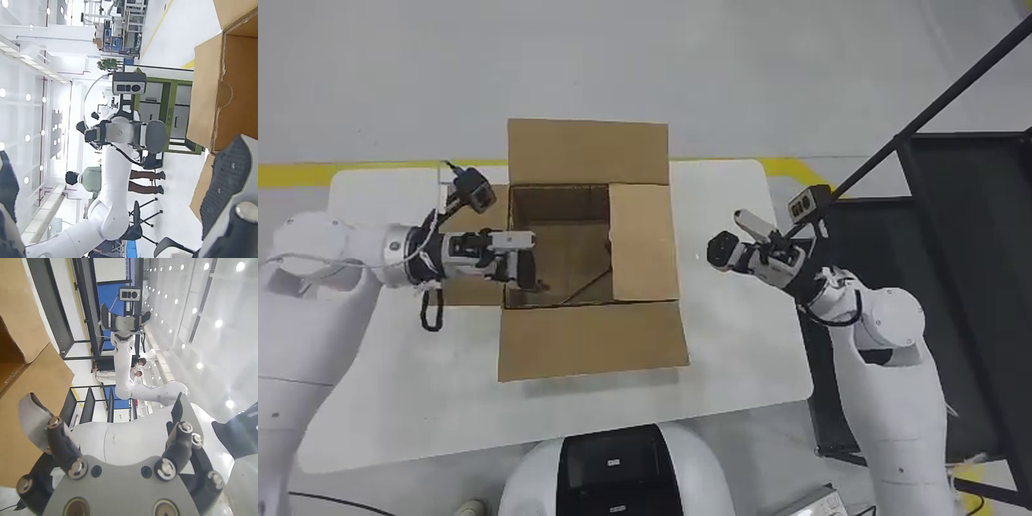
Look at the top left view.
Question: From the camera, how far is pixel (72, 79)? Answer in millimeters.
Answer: 6377

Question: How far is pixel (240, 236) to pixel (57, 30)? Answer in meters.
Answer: 6.134

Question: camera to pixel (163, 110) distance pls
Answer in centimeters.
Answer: 194.5

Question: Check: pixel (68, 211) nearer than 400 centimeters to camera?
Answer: Nope

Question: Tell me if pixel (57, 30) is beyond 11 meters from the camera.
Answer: Nope

